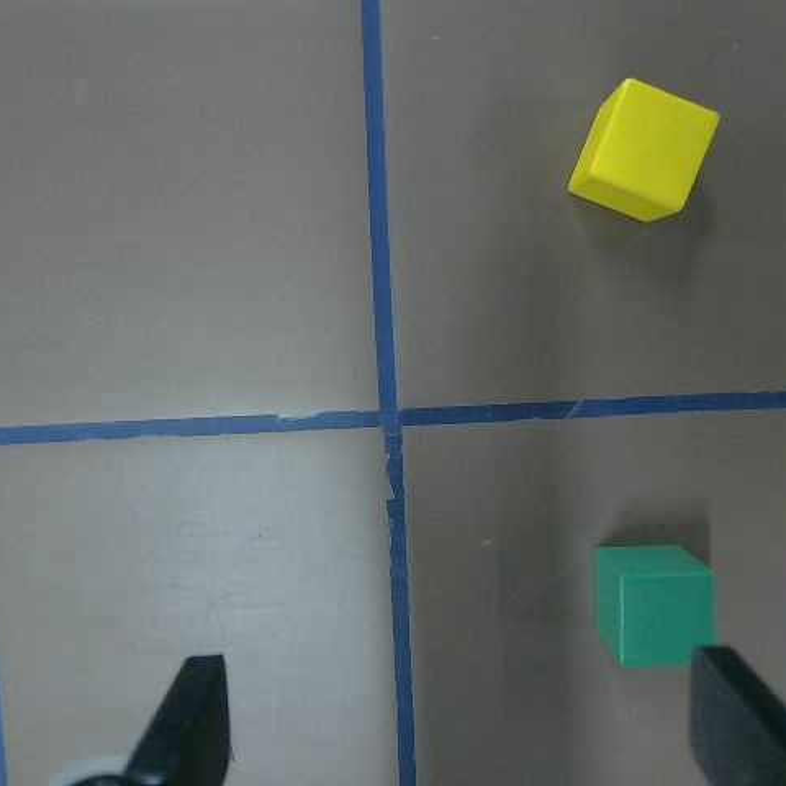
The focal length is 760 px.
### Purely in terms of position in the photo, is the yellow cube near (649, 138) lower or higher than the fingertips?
Higher.

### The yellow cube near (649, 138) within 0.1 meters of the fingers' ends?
No.

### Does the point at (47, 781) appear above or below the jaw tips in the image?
Below.

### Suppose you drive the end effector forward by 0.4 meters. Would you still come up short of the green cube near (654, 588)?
No.

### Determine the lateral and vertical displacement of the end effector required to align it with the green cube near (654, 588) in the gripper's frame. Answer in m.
0.120 to the right; 0.065 down

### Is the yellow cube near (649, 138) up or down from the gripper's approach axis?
up

